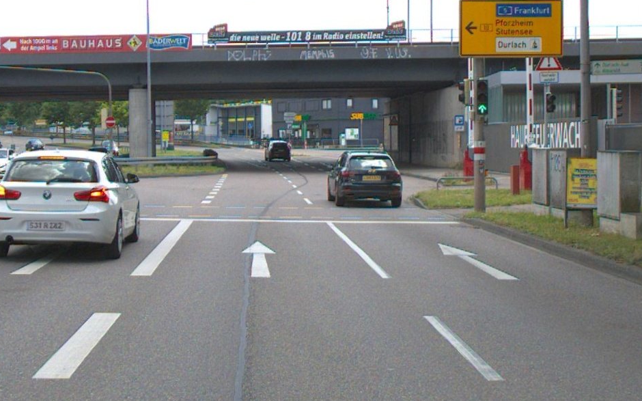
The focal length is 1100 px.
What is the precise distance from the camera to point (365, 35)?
65930 millimetres

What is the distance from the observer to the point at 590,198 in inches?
794

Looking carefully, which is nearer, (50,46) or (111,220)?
(111,220)

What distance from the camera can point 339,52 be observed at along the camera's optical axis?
66.2m

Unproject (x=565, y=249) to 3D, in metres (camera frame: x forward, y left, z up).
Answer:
(16.45, -3.60, -0.68)

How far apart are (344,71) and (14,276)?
5650 cm

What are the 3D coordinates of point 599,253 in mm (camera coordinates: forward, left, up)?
(15315, -3819, -690)

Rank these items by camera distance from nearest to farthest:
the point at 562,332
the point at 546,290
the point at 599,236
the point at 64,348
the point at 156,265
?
the point at 64,348 → the point at 562,332 → the point at 546,290 → the point at 156,265 → the point at 599,236

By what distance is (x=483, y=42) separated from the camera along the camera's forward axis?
26.7 m

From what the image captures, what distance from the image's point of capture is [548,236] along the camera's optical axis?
707 inches

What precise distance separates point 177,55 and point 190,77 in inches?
98.8

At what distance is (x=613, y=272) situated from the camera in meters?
14.3

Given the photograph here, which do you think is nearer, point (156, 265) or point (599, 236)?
point (156, 265)

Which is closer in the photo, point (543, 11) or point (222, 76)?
point (543, 11)

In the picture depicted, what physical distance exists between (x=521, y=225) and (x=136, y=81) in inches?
2041

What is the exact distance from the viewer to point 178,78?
68980mm

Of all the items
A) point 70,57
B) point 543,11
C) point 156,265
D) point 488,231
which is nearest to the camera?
point 156,265

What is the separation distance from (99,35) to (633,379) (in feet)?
204

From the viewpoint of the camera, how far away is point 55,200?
14.2 metres

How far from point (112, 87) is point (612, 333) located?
2605 inches

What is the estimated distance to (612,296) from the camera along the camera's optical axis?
12.0m

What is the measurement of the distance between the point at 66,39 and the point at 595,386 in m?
63.1

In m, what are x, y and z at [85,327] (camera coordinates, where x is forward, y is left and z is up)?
(9.24, 1.97, -1.02)
